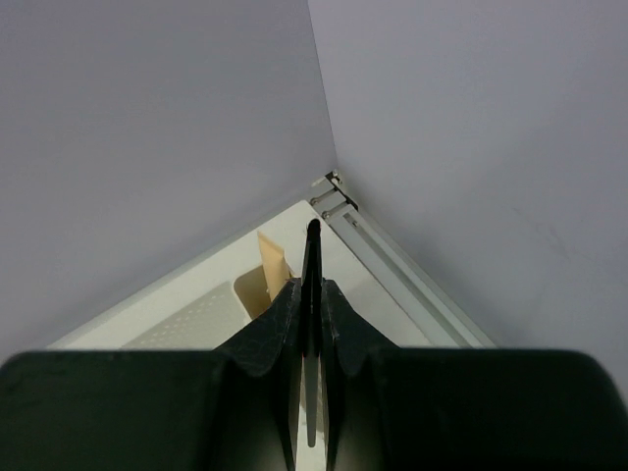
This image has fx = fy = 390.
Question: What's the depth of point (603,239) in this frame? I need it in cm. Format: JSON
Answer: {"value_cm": 22.7}

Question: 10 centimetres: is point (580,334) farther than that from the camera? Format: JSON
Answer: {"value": true}

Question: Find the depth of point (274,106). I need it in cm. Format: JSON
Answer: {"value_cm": 42.6}

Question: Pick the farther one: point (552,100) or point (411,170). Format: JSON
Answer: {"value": "point (411,170)"}

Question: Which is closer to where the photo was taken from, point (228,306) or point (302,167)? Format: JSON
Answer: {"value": "point (228,306)"}

